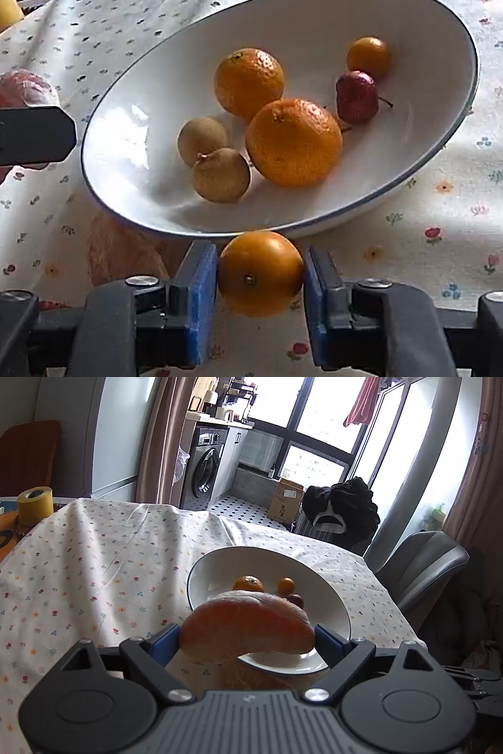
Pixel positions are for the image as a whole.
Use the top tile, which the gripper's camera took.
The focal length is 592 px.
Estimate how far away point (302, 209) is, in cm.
26.4
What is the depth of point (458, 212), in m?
0.244
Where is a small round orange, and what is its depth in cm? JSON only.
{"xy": [260, 274], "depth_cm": 12.1}
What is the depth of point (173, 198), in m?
0.296
